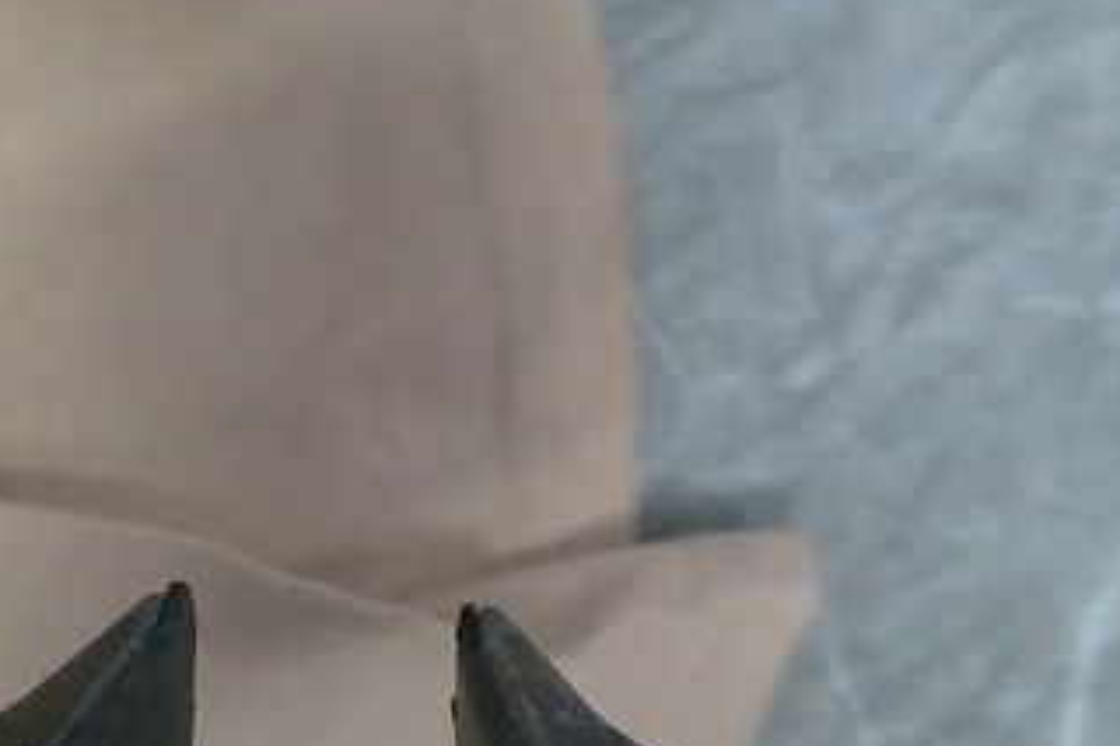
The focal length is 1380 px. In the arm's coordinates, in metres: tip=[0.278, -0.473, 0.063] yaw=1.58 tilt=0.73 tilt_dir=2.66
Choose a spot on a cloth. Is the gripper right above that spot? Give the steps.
Cloth: pixel (5, 75)
Where the gripper would land: (209, 520)
Offset right in the image ~ -0.024 m
Offset up in the image ~ 0.058 m
Image right, in the arm's axes = (cos(yaw), sin(yaw)) = (cos(1.58), sin(1.58)) = (-0.009, 1.000)
Image up, in the arm's axes = (-sin(yaw), cos(yaw)) = (-1.000, -0.009)
Move = offset right * image right + offset up * image up = -0.024 * (-0.009, 1.000) + 0.058 * (-1.000, -0.009) = (-0.058, -0.025) m
New position = tip + move = (0.278, -0.473) + (-0.058, -0.025) = (0.220, -0.498) m
Distance to move = sqrt((-0.058)**2 + (-0.025)**2) = 0.063 m
Lined up (within 0.02 m)? 0.063 >= 0.02, so no
